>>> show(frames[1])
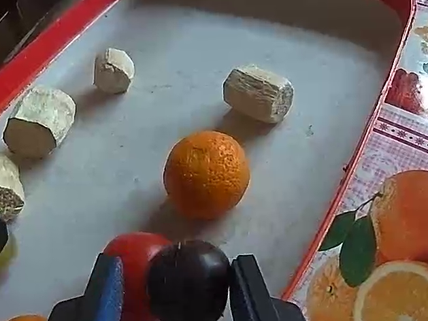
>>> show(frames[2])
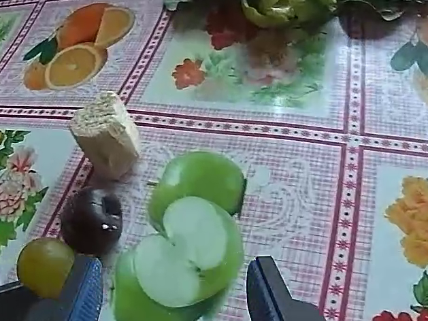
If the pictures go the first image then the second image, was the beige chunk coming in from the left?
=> no
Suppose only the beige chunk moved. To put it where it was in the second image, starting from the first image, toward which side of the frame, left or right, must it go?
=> left
